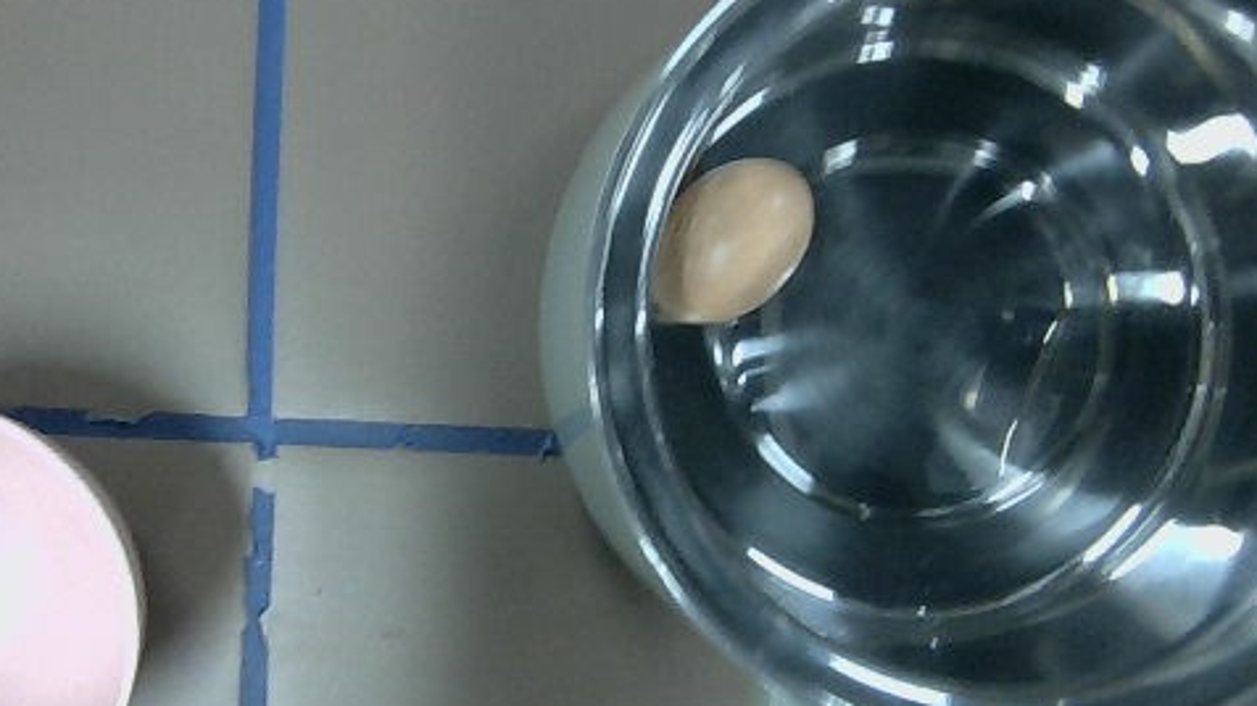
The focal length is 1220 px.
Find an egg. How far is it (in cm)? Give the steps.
Pixel: (739, 227)
Opposite edges: (732, 162), (732, 317)
Span in the image = 317 − 162 = 155 px
Actual span ≈ 5.0 cm
Depth = focal length × actual span / span in the image = 1220 × 5.0 / 155 = 39.4 cm
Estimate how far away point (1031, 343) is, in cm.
44.8
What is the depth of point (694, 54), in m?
0.339
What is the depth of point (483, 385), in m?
0.480
